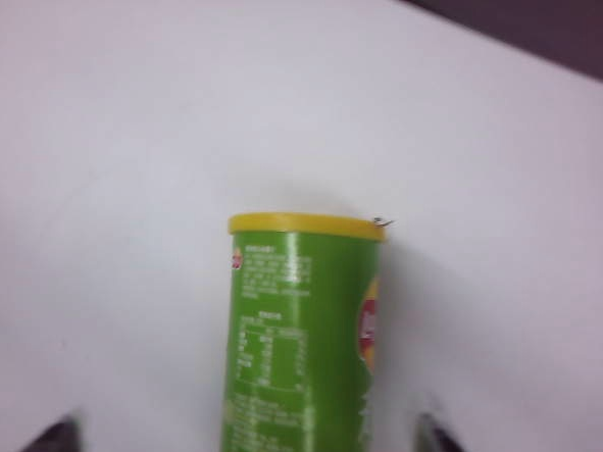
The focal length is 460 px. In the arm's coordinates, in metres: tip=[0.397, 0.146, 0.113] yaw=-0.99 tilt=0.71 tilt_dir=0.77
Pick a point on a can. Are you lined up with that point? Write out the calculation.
Can: pixel (304, 269)
Spot straight below the gripper: (296, 372)
Gap right in the picture ≈ 0.002 m
Gap up in the picture ≈ 0.040 m
Picture right, in the arm's axes = (cos(yaw), sin(yaw)) = (cos(-0.99), sin(-0.99)) = (0.549, -0.836)
Picture up, in the arm's axes = (-sin(yaw), cos(yaw)) = (0.836, 0.549)
Move = gap right × picture right + gap up × picture up = 0.002 × (0.549, -0.836) + 0.040 × (0.836, 0.549) = (0.035, 0.020) m
Goal = tip + move = (0.397, 0.146) + (0.035, 0.020) = (0.432, 0.166) m
Length of the move = √(0.035² + 0.020²) = 0.040 m
Lined up (within 0.02 m)? 0.040 ≥ 0.02, so no
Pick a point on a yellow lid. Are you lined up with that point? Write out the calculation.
Yellow lid: pixel (257, 221)
Spot straight below the gripper: (296, 372)
Gap right in the picture ≈ -0.018 m
Gap up in the picture ≈ 0.060 m
Picture right, in the arm's axes = (cos(yaw), sin(yaw)) = (cos(-0.99), sin(-0.99)) = (0.549, -0.836)
Picture up, in the arm's axes = (-sin(yaw), cos(yaw)) = (0.836, 0.549)
Move = gap right × picture right + gap up × picture up = -0.018 × (0.549, -0.836) + 0.060 × (0.836, 0.549) = (0.040, 0.048) m
Goal = tip + move = (0.397, 0.146) + (0.040, 0.048) = (0.437, 0.194) m
Length of the move = √(0.040² + 0.048²) = 0.062 m
Lined up (within 0.02 m)? 0.062 ≥ 0.02, so no
